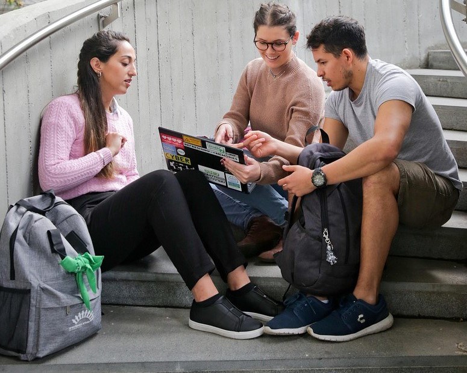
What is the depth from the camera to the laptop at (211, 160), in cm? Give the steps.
Edges: (163, 156), (254, 183)
Actual size parallel to the image plane ≈ 30.2 cm
Size in the image = √((254 − 163)² + (183 − 156)²) = 95 px
Focal length ≈ 1280 px
Depth = focal length × actual size ÷ size in the image = 1280 × 30.2 ÷ 95 = 406.9 cm
